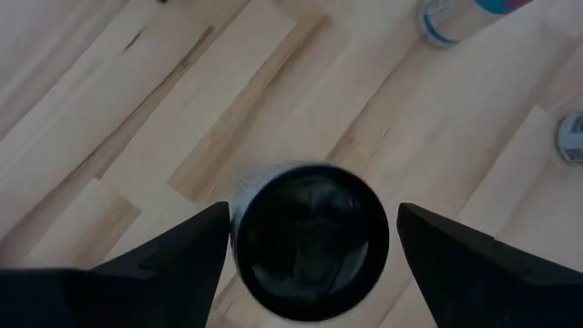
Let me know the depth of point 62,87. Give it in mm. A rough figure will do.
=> Close to 228mm.
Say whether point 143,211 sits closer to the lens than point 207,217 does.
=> no
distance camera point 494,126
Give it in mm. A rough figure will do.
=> It's roughly 290mm from the lens.
